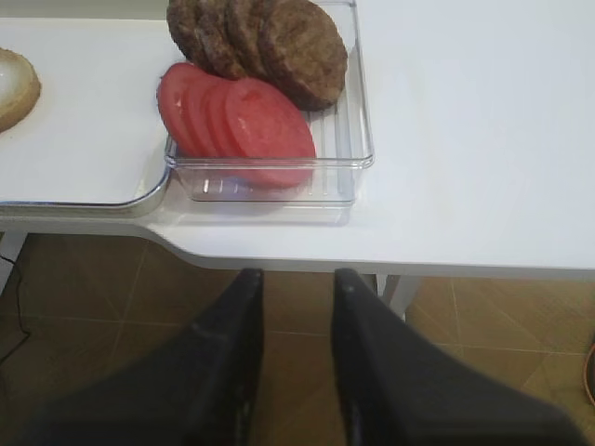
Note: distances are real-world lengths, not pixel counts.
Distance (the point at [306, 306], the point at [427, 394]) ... 107 cm
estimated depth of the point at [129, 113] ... 37 cm
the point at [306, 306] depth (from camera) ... 111 cm
